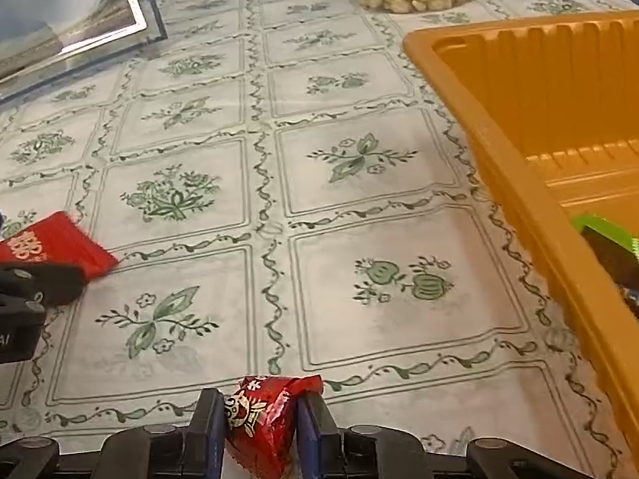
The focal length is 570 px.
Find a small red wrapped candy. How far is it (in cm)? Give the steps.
Location: (264, 416)
Endpoints: (243, 467), (281, 377)
Span in the image = sqrt((281 - 243)^2 + (467 - 377)^2) = 98 px
True span: about 2.5 cm
Depth = focal length * true span / span in the image = 570 * 2.5 / 98 = 14.5 cm
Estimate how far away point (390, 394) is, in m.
0.18
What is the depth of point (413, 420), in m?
0.17
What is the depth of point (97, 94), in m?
0.42
